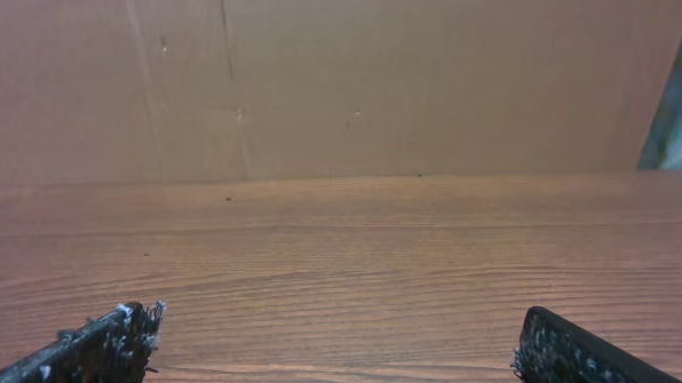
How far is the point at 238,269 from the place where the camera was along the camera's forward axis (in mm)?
425

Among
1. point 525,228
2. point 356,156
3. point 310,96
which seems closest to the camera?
point 525,228

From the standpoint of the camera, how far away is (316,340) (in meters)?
0.33

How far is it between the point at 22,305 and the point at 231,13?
45.0 centimetres

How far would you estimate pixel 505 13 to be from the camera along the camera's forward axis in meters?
0.54

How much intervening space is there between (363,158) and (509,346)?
0.39m

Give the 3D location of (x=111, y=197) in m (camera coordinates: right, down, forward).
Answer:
(-0.380, 0.010, 0.613)

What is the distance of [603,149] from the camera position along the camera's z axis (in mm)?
619

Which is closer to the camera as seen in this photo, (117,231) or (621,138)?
(117,231)

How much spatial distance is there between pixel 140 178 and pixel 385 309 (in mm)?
520

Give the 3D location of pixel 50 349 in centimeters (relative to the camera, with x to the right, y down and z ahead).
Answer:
(-5.3, 2.9, 6.7)

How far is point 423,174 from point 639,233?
0.31 meters

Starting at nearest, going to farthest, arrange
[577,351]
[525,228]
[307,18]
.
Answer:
[577,351], [525,228], [307,18]

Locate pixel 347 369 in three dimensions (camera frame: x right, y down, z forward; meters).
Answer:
(0.005, 0.144, 0.300)

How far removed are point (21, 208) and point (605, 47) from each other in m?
0.95

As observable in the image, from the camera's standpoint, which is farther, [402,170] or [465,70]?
[402,170]

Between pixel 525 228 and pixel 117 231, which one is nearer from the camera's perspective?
pixel 525 228

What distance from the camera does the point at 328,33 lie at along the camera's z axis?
55.5cm

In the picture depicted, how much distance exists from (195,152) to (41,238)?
0.804 feet

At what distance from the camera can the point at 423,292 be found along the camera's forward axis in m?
0.38

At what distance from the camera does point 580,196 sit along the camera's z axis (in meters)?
0.55

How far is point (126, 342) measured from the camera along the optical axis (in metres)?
0.08

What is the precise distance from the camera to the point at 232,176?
65.4cm
